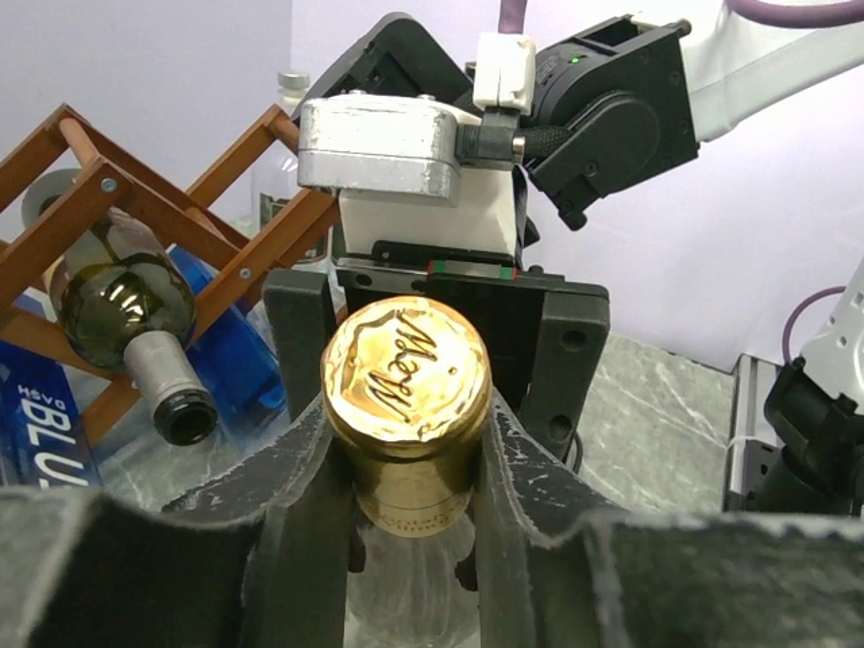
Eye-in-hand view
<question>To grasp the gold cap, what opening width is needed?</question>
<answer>2.6cm</answer>
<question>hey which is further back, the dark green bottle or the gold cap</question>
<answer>the dark green bottle</answer>
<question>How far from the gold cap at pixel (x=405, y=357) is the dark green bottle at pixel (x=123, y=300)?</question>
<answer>29.1cm</answer>
